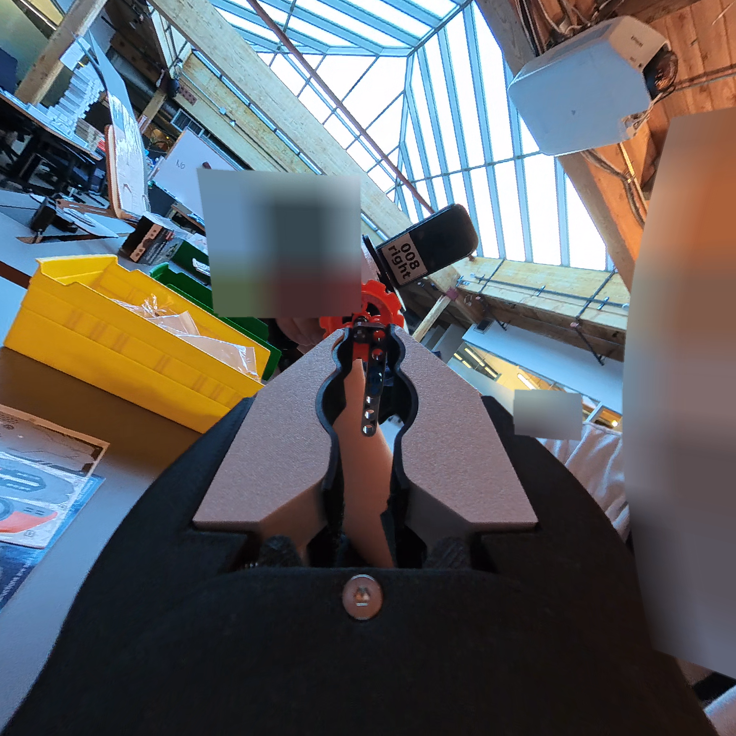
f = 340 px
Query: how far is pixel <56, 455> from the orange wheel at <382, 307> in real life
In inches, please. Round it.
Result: 12
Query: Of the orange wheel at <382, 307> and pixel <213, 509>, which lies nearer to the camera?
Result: pixel <213, 509>
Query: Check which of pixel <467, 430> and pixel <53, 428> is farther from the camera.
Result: pixel <53, 428>
